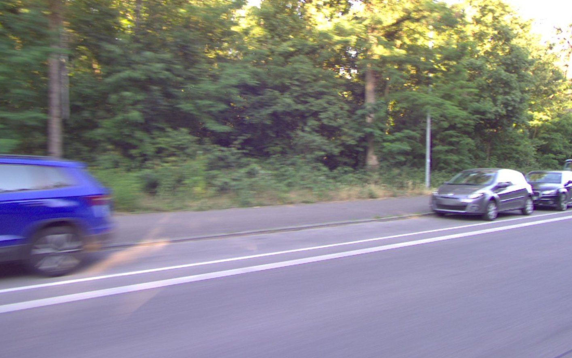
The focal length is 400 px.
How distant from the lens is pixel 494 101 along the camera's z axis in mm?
25448

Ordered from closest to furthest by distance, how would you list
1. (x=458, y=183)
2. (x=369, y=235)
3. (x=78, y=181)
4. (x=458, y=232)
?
(x=78, y=181) → (x=369, y=235) → (x=458, y=232) → (x=458, y=183)

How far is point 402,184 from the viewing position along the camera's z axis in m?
20.0

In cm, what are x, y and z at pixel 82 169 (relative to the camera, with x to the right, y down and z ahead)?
(-295, -12, 555)

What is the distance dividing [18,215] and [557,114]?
35633 millimetres

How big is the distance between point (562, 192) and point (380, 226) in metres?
9.96

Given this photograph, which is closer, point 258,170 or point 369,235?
point 369,235

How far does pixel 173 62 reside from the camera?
1339 centimetres

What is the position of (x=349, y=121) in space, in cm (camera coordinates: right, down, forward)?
(290, -255, 1867)

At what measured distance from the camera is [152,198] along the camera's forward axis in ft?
38.3

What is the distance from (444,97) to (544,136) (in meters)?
19.8

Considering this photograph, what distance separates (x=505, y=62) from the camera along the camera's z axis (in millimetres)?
25171

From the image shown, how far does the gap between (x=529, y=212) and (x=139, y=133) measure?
41.9 ft

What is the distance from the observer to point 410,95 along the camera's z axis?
18.1 m

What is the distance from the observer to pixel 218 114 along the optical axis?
18.7m

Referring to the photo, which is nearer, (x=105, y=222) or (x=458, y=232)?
(x=105, y=222)

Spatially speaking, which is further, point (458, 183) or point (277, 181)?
point (277, 181)

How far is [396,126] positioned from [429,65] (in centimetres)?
478

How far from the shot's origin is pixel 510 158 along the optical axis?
30.8 m

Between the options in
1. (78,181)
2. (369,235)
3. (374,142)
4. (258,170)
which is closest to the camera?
(78,181)

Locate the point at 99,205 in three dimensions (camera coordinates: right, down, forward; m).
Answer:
(-2.69, 0.37, 5.58)

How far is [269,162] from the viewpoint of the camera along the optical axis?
17.7 m

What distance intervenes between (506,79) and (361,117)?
11.5 meters
